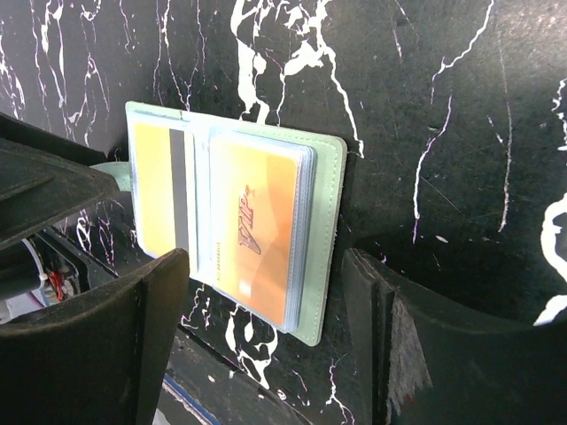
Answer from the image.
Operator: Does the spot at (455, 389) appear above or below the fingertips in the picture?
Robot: Below.
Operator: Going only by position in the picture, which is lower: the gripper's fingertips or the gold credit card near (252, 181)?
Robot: The gripper's fingertips.
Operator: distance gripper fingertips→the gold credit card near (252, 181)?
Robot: 34 millimeters.
